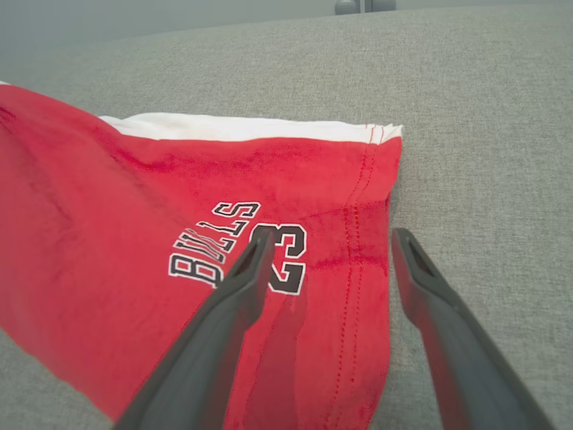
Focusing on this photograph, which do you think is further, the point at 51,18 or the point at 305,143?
the point at 51,18

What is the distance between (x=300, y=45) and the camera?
0.254 metres

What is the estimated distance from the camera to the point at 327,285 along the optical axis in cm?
13.3

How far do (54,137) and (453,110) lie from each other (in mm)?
249

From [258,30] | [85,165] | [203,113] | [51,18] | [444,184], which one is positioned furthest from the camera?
[51,18]

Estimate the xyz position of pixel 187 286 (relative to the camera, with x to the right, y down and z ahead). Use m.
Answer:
(-0.043, 0.031, 0.133)

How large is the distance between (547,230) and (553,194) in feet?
0.073

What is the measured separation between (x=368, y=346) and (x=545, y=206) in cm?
11.6

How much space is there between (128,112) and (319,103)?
15.7cm

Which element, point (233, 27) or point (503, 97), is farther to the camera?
point (233, 27)

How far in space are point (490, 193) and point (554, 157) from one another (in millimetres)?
46

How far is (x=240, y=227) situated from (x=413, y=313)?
0.101 m

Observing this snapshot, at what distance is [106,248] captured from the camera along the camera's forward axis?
5.94 inches

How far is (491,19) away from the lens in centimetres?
22.3

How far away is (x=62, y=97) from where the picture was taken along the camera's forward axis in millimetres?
294

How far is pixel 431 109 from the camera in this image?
18.1 centimetres

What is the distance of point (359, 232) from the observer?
0.431ft

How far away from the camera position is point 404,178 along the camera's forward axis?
0.160 m

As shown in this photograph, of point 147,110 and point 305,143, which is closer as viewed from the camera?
point 305,143

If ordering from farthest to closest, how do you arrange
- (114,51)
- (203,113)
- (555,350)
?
(114,51)
(203,113)
(555,350)

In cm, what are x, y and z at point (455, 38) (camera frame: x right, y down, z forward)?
(13.3, -14.0, 21.5)

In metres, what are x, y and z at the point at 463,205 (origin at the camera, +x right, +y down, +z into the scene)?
(0.093, -0.005, 0.145)

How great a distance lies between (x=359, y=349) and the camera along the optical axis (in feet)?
0.378
